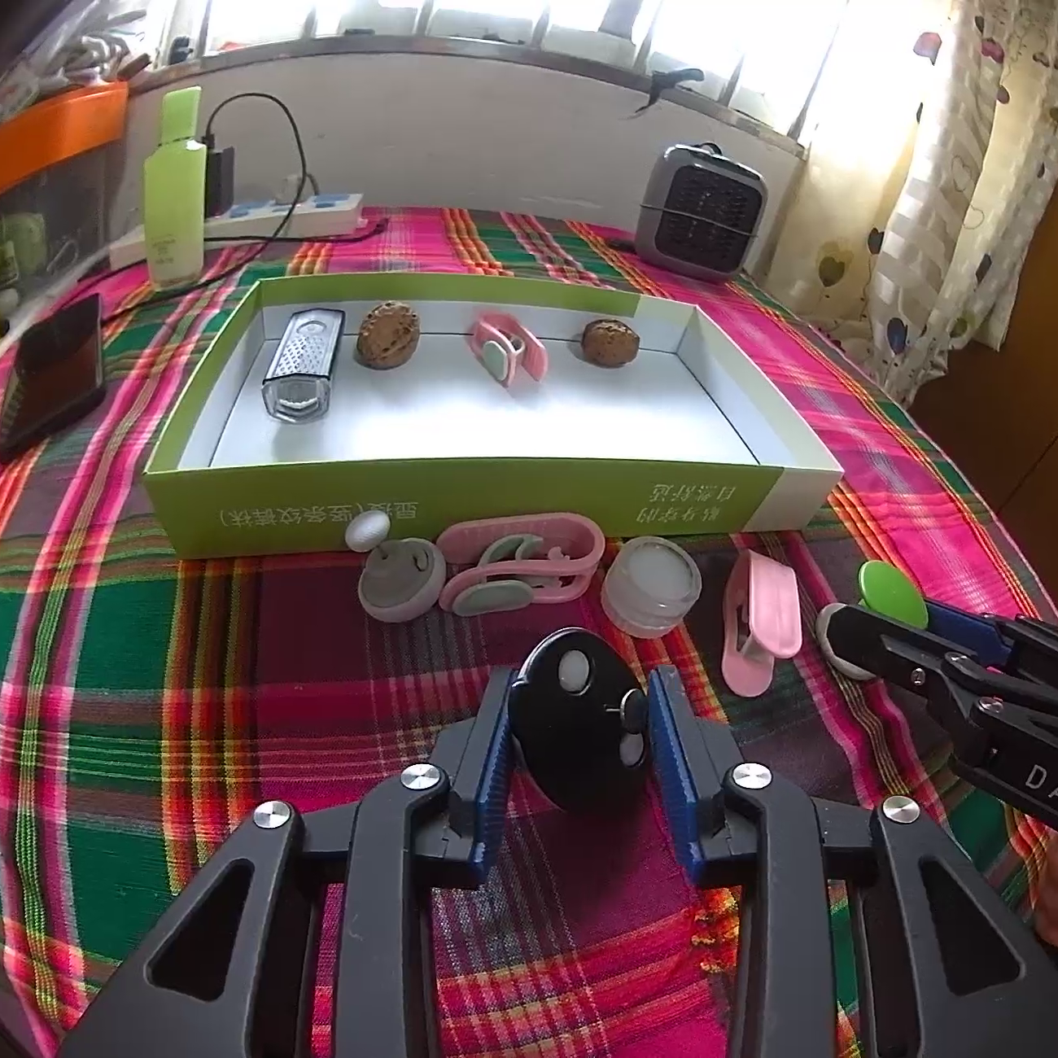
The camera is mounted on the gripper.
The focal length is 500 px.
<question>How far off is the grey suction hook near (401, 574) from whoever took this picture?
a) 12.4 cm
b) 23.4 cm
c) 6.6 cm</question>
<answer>a</answer>
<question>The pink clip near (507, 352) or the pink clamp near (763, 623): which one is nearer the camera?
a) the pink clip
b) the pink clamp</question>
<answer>b</answer>
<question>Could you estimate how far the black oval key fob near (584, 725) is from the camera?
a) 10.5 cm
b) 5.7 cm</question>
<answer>a</answer>
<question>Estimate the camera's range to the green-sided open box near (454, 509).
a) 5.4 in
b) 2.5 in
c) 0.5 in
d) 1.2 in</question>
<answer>a</answer>
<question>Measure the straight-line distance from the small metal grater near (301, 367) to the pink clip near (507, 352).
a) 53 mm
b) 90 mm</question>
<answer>b</answer>
